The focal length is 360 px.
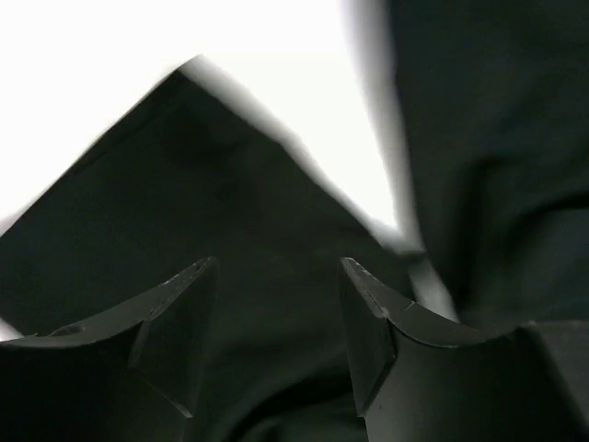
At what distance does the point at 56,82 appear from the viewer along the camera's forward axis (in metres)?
0.194

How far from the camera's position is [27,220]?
0.211 meters

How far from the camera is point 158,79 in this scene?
202mm

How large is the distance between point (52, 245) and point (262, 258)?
128mm

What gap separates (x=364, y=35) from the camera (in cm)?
21.4

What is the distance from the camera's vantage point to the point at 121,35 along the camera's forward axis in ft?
0.632

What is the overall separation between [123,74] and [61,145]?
0.177ft

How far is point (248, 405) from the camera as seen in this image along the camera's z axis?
0.261 meters

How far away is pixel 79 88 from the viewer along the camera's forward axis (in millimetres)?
196

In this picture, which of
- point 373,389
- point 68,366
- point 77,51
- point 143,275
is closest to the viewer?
point 68,366

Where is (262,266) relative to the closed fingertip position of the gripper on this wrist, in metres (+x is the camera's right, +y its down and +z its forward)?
(-0.014, 0.015, 0.094)

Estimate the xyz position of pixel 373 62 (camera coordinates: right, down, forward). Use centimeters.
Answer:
(5.0, -9.8, 21.9)

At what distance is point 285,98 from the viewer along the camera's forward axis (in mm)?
216

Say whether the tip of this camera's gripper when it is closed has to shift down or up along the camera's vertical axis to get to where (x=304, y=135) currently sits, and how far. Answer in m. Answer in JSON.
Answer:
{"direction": "up", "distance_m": 0.070}

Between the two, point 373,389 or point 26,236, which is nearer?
point 373,389

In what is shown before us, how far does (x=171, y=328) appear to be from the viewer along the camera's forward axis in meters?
0.092

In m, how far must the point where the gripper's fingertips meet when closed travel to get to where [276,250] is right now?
0.093

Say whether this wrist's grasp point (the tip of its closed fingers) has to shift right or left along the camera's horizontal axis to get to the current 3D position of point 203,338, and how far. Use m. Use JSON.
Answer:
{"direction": "left", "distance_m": 0.025}

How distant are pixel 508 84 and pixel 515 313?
0.544 feet

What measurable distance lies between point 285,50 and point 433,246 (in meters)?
0.167

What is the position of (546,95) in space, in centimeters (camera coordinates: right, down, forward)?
(17.0, -8.4, 23.5)

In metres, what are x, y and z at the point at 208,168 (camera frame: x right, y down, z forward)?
(-0.052, -0.033, 0.221)

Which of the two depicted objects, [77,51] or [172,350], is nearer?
[172,350]

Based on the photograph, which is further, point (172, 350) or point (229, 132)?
point (229, 132)

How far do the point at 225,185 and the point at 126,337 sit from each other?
0.535 feet

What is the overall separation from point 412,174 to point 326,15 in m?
0.114

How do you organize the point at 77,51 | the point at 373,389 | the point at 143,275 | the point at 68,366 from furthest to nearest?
the point at 143,275, the point at 77,51, the point at 373,389, the point at 68,366
